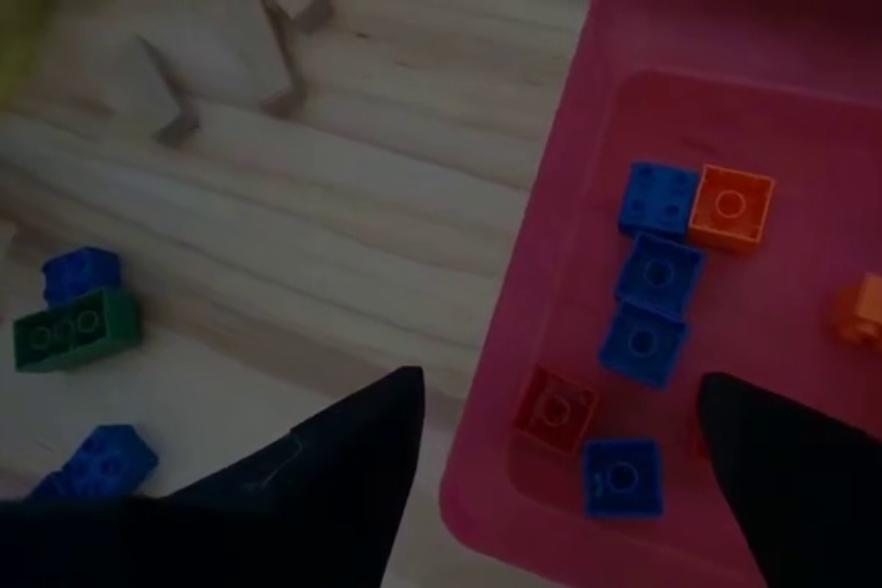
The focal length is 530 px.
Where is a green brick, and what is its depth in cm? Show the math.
Position in the image: (75, 334)
Edges: (65, 306), (86, 363)
Apparent size = sqrt((86 - 65)^2 + (363 - 306)^2) = 61 px
Real size: about 3.5 cm
Depth = focal length * real size / apparent size = 530 * 3.5 / 61 = 30.4 cm
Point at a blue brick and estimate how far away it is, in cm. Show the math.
Position in the image: (619, 459)
Edges: (583, 478), (660, 478)
Apparent size = 660 - 583 = 77 px
Real size: about 3.3 cm
Depth = focal length * real size / apparent size = 530 * 3.3 / 77 = 22.7 cm
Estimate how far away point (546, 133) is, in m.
0.295
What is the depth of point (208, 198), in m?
0.329
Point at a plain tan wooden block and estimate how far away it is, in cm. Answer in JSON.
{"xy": [151, 108], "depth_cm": 33.4}
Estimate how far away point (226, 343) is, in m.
0.307
